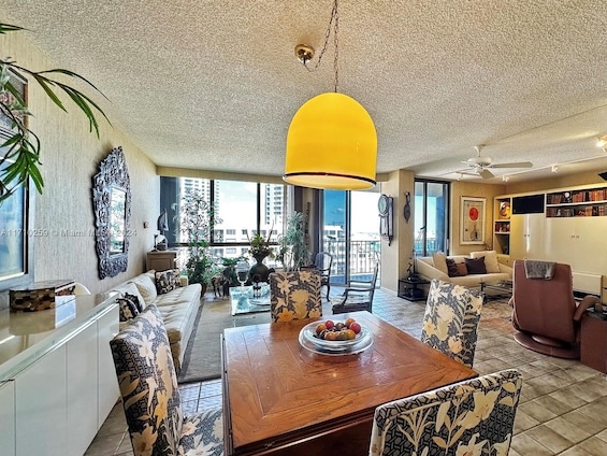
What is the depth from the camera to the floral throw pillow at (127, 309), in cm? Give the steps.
Edges: (126, 297), (126, 321)
Physical size across the view ≈ 20.9 cm
Size in pixels = 321 - 297 = 24 px
Focal length ≈ 300 px
Distance from the camera = focal length * physical size / size in pixels = 300 * 20.9 / 24 = 261.2 cm
